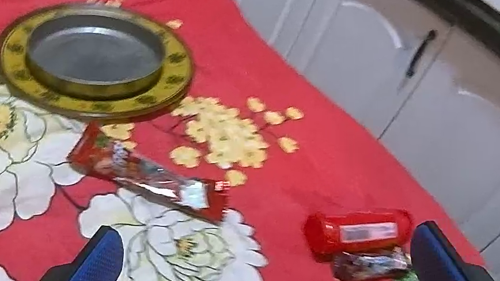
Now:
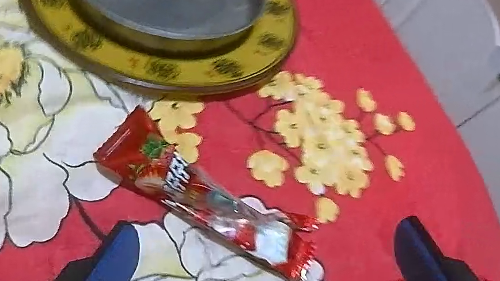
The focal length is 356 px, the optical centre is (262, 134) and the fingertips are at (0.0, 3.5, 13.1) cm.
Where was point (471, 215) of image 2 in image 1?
[374, 171]
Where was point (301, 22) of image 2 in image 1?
[196, 63]
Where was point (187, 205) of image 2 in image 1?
[131, 178]
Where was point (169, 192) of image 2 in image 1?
[117, 168]
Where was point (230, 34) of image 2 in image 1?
[144, 76]
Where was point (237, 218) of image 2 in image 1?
[165, 180]
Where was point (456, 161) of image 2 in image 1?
[349, 134]
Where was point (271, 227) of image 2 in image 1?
[190, 185]
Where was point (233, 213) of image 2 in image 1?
[161, 176]
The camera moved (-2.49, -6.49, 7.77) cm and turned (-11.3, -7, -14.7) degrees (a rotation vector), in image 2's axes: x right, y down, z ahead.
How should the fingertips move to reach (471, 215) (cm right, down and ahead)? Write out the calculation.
Same point in image 1: (374, 171)
Lens distortion: too large to triangulate
Depth ≈ 25.2 cm
Right of the camera ≈ 17.3 cm
Down from the camera ≈ 6.7 cm
Offset = (right, down, depth) − fingertips = (17.3, 6.7, 25.2) − (0.0, 3.5, 13.1) = (17.3, 3.2, 12.1) cm
Between the fingers? no
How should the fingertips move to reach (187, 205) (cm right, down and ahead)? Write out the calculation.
Same point in image 1: (131, 178)
Lens distortion: small
With the camera's turn undone = (131, 178) rotated by (11.3, 7, 14.7) degrees = (180, 80)
Disparity in y = 80 − 205 = -125 px
Pixels from centre = 80 − 134 = -54 px
Depth = (focal length × move down − pixels from centre × move ahead) / disparity = (356 × (-6.49) − (-54) × 7.77) / (-125) = (-2310.44 − (-419.58)) / (-125) = -1890.86 / (-125) = 15.1 cm
Right of the camera = (x − centre x) × depth / focal length = (187 − 262) × 15.1 / 356 = -3.2 cm
Down from the camera = (y − centre y) × depth / focal length = (205 − 134) × 15.1 / 356 = 3.0 cm
Offset = (right, down, depth) − fingertips = (-3.2, 3.0, 15.1) − (0.0, 3.5, 13.1) = (-3.2, -0.5, 2.0) cm
Between the fingers? no
